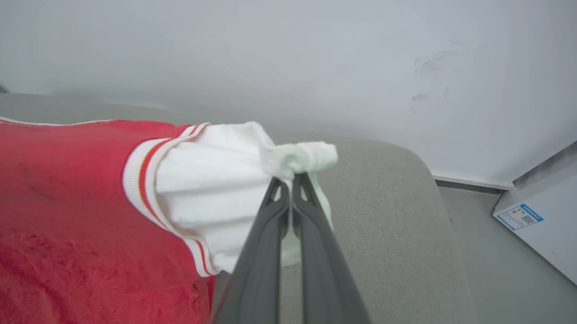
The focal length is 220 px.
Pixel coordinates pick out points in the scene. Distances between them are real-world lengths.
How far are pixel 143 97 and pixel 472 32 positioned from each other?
33.40 inches

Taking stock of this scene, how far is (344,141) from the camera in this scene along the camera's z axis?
468mm

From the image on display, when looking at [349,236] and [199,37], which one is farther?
[199,37]

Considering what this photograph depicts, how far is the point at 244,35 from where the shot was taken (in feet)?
1.594

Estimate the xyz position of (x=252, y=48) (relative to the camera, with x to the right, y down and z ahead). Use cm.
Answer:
(-8.2, -25.9, 50.6)

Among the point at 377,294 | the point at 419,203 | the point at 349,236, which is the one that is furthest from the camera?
the point at 419,203

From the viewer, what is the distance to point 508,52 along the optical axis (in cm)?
43.9

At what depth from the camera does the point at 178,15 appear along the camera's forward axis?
467 millimetres

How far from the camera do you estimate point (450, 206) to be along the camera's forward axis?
2.573 feet

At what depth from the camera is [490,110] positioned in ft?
1.818

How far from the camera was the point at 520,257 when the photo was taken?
68.1 cm

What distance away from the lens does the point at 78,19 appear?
0.492 m

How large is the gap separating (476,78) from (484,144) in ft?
0.857

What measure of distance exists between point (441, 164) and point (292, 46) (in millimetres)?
628

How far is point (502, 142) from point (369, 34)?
0.545 m

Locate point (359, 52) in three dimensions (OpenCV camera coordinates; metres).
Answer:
(0.160, -0.239, 0.486)

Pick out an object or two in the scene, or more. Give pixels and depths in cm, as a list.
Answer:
- pale wall [315,54]: 50.0 cm

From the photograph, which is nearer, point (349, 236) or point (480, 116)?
point (349, 236)
